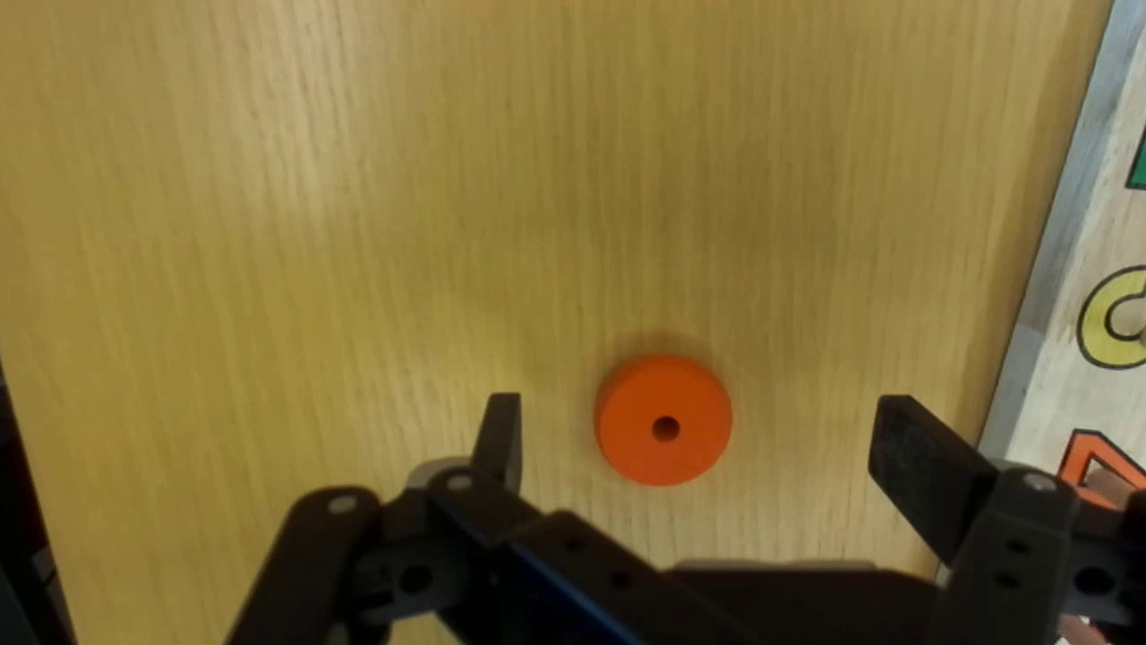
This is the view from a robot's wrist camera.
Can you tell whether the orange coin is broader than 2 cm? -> yes
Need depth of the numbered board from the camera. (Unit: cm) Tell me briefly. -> It's about 16.1 cm away.
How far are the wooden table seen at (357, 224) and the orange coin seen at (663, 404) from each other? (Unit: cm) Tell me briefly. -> The distance is about 9.2 cm.
